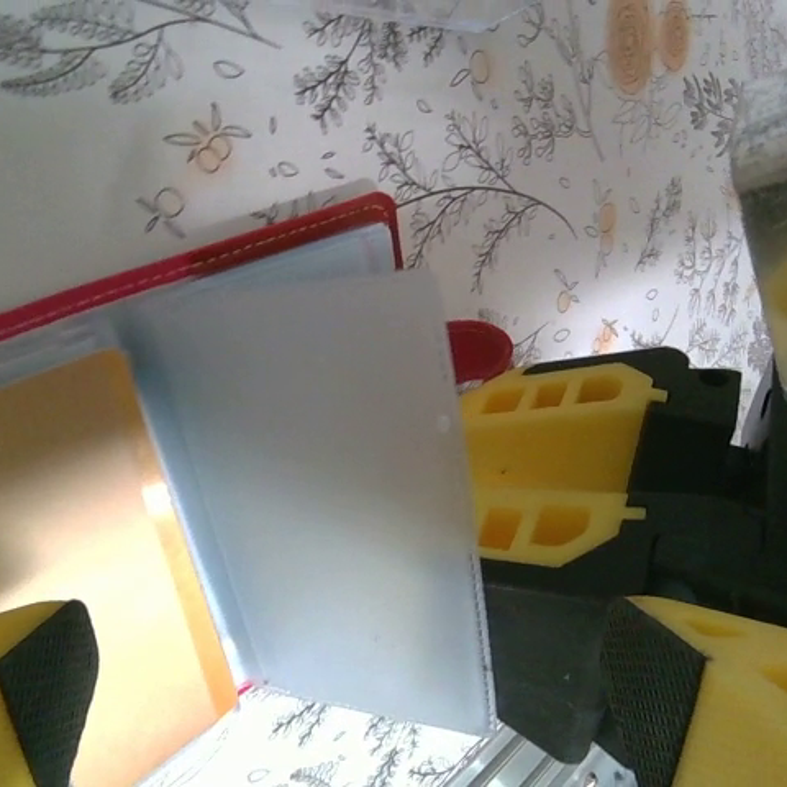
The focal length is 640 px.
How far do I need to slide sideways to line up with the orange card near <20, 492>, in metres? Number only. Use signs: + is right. -0.054
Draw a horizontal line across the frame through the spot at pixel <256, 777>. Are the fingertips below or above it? above
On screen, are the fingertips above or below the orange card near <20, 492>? below
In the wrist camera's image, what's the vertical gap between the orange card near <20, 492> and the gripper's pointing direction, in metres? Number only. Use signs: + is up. 0.012
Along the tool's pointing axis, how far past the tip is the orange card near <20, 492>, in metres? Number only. 0.017
